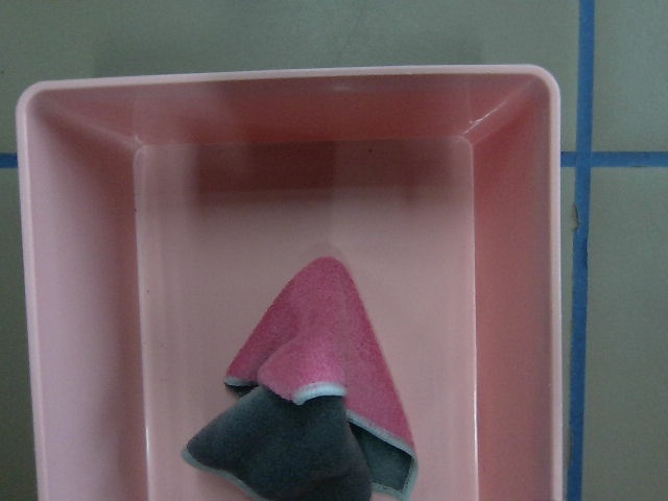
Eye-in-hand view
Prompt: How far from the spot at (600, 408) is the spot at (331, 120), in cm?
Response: I get 26.5cm.

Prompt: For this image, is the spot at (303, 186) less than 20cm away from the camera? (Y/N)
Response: N

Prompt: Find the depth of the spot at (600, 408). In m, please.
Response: That's 0.330m.

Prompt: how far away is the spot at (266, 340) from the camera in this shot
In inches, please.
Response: About 12.1in from the camera.

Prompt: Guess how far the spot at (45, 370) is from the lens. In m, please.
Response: Estimated at 0.226m.

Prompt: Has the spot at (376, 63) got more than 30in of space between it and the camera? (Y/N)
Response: N

